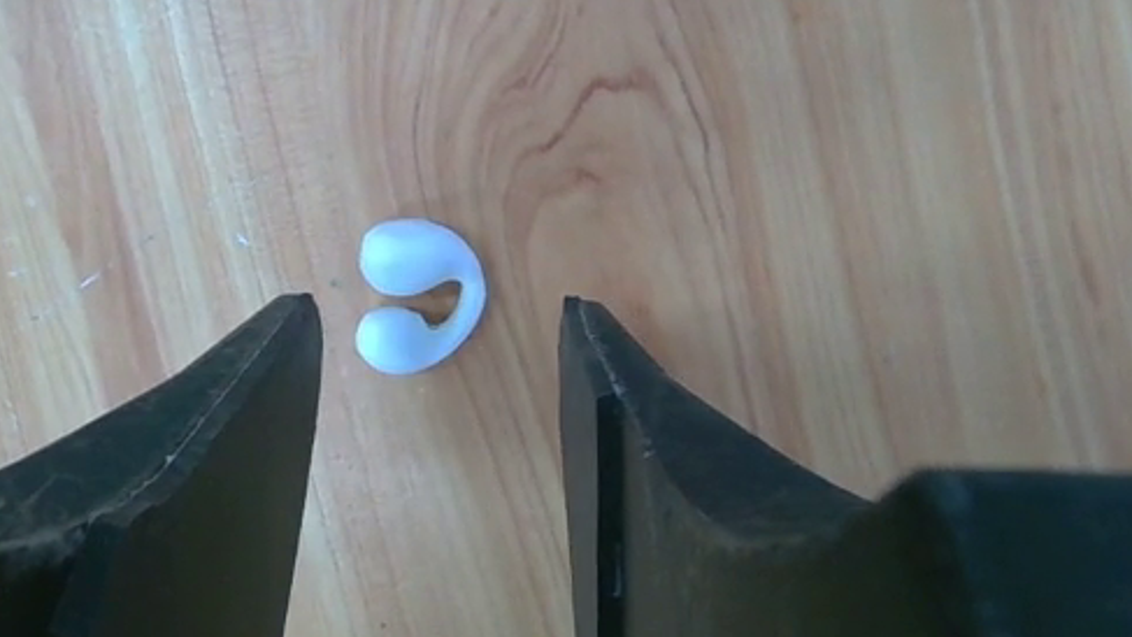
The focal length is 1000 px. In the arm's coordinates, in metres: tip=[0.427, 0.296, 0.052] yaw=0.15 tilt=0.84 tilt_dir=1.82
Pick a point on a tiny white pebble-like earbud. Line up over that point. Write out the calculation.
Tiny white pebble-like earbud: at (417, 256)
Going straight down, the gripper lands at: (458, 295)
Error right in the image: about -0.007 m
Error up in the image: about 0.007 m
Image right, in the arm's axes = (cos(yaw), sin(yaw)) = (cos(0.15), sin(0.15)) = (0.989, 0.149)
Image up, in the arm's axes = (-sin(yaw), cos(yaw)) = (-0.149, 0.989)
Move = error right * image right + error up * image up = -0.007 * (0.989, 0.149) + 0.007 * (-0.149, 0.989) = (-0.008, 0.006) m
Goal = tip + move = (0.427, 0.296) + (-0.008, 0.006) = (0.419, 0.302) m
Distance to move = sqrt((-0.008)^2 + 0.006^2) = 0.010 m
Lined up to begin with (within 0.02 m)? 0.010 < 0.02, so yes
